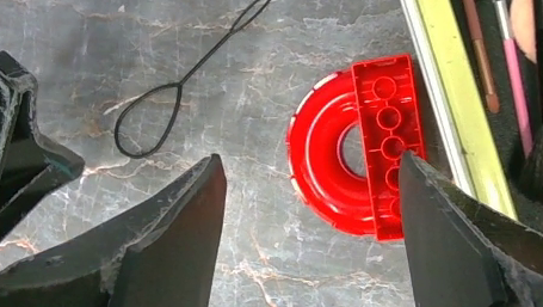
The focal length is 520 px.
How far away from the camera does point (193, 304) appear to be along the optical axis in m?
0.12

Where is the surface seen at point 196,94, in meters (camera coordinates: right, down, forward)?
(-0.045, -0.036, 0.318)

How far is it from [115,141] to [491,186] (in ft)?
0.75

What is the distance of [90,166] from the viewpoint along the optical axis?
0.34 m

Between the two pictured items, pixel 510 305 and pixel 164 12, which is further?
pixel 164 12

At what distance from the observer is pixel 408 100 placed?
0.27 m

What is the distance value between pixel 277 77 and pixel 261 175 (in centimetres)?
5.9

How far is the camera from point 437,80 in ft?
0.70

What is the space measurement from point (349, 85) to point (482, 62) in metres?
0.07

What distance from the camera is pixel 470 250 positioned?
8.1cm

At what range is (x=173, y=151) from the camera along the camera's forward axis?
323mm

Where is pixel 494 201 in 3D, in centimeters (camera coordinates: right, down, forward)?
(9.1, 1.9, 20.4)

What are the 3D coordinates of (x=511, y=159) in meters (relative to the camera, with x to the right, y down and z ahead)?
(0.124, 0.003, 0.257)

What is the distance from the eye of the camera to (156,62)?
1.061ft

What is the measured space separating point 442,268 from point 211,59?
240 millimetres

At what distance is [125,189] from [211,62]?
3.76 inches

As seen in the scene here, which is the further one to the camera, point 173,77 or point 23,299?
point 173,77

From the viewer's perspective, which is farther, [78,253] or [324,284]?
[324,284]

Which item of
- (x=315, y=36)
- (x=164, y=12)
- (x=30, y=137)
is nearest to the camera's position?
(x=30, y=137)

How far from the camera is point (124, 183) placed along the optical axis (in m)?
0.33

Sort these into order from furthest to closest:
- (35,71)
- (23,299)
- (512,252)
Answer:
(35,71), (512,252), (23,299)

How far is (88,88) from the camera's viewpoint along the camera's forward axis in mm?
335

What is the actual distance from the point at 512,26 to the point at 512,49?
1.2cm
